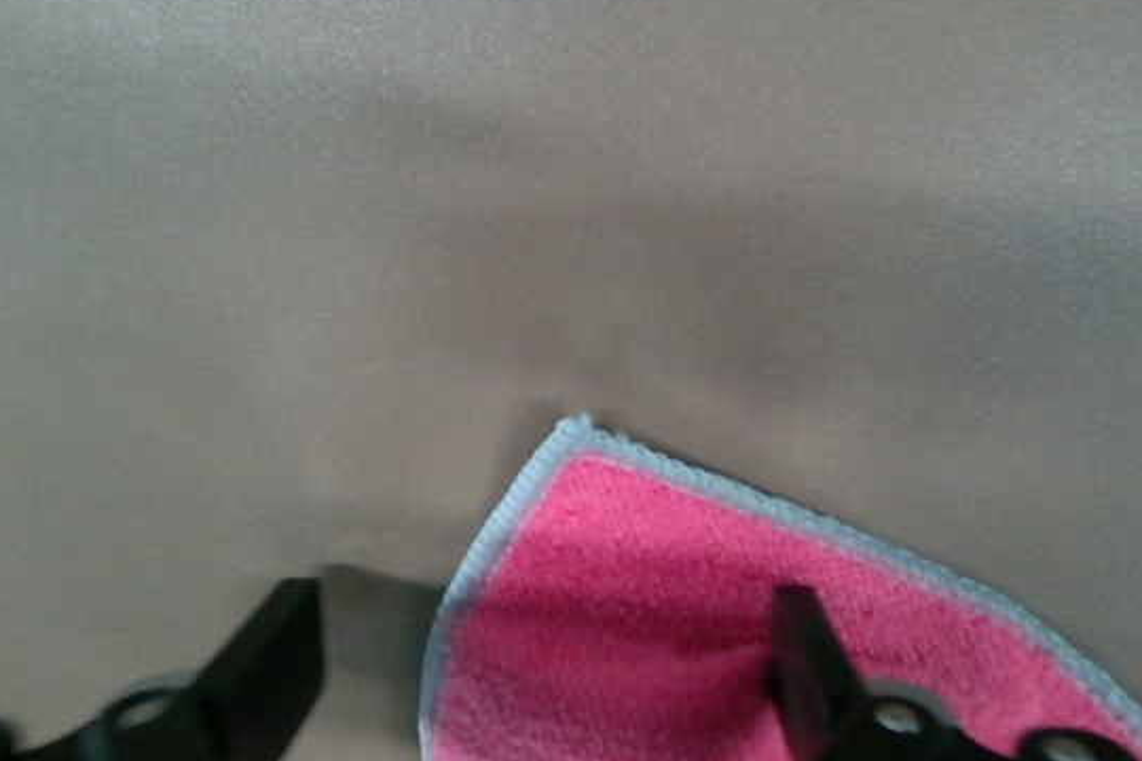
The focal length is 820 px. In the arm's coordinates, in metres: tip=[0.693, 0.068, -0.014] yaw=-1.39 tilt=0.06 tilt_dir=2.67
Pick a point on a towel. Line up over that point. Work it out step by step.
Towel: pixel (599, 643)
Where the gripper would land: (554, 607)
Offset right in the picture: about 0.010 m
Offset up in the picture: about 0.001 m
Picture right, in the arm's axes = (cos(yaw), sin(yaw)) = (cos(-1.39), sin(-1.39)) = (0.180, -0.984)
Picture up, in the arm's axes = (-sin(yaw), cos(yaw)) = (0.984, 0.180)
Move = offset right * picture right + offset up * picture up = 0.010 * (0.180, -0.984) + 0.001 * (0.984, 0.180) = (0.003, -0.010) m
Goal = tip + move = (0.693, 0.068) + (0.003, -0.010) = (0.696, 0.058) m
Length of the move = sqrt(0.003^2 + (-0.010)^2) = 0.010 m
Lined up already (within 0.02 m)? 0.010 < 0.02, so yes
